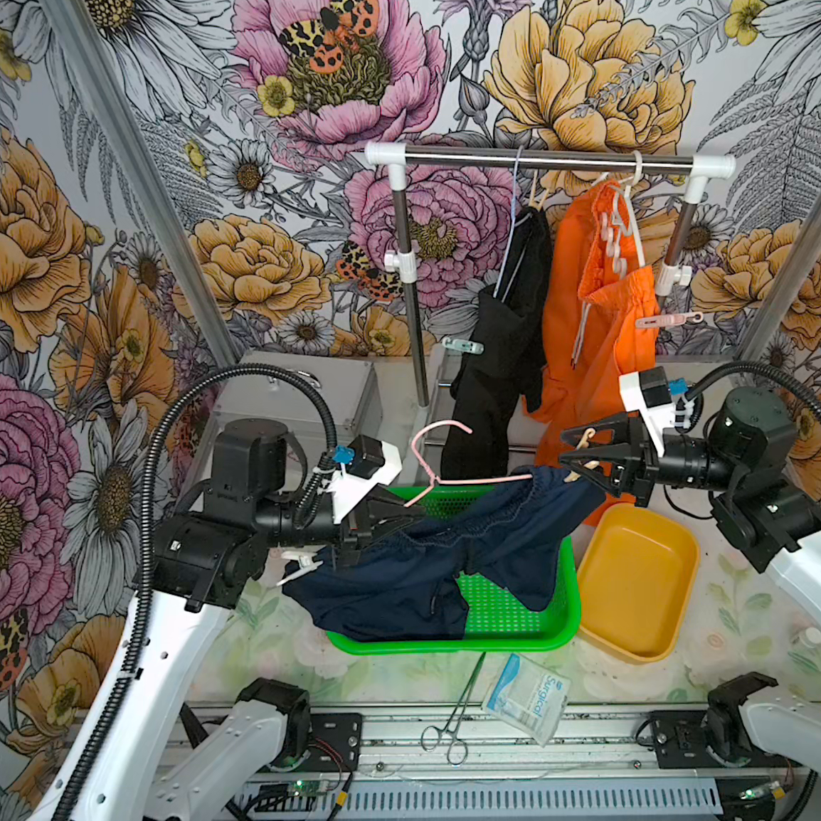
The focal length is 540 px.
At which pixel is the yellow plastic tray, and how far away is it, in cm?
(639, 566), 93.0 cm
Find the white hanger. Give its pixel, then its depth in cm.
(634, 223), 70.4 cm
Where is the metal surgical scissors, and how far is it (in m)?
(457, 752), 0.751 m
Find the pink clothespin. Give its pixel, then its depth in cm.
(644, 321), 67.5 cm
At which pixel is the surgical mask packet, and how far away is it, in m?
(529, 697), 0.789 m
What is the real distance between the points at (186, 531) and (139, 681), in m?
0.114
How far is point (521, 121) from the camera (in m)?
0.884
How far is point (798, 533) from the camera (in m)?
0.512
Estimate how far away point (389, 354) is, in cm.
127.2
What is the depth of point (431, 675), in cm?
81.3
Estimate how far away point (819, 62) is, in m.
0.821
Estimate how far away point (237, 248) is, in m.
1.055
